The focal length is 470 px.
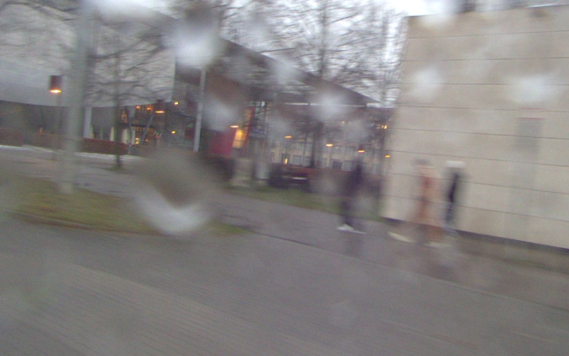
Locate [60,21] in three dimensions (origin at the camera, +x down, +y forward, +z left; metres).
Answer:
(-4.04, 13.42, 5.94)

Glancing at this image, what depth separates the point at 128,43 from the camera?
18.2 metres

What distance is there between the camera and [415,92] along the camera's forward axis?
1234cm

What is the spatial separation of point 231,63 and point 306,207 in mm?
6971

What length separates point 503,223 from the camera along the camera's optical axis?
35.4ft

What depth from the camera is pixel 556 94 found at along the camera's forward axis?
10152 millimetres

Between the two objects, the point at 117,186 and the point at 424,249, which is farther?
the point at 117,186

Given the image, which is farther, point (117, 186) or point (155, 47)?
point (155, 47)

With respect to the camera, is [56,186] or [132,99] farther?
[132,99]

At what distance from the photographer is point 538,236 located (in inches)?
404

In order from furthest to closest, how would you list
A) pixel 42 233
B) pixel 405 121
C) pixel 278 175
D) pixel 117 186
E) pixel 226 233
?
pixel 278 175 > pixel 117 186 > pixel 405 121 > pixel 226 233 > pixel 42 233

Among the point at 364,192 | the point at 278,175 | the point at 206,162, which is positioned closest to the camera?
the point at 364,192

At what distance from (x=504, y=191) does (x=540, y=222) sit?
107 centimetres

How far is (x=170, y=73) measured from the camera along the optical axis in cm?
2145

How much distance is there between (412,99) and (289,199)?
6174 mm

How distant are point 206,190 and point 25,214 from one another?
29.9 ft

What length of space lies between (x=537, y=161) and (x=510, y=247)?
2.04m

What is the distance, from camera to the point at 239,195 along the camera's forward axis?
1575 centimetres

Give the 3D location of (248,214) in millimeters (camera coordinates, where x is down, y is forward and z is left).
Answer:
(861, 11859, 869)

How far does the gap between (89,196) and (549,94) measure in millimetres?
10906

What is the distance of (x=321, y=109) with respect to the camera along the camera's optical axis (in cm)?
2333

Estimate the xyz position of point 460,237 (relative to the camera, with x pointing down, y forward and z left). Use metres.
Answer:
(1.24, 9.70, -3.79)

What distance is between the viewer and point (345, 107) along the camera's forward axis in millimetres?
24137
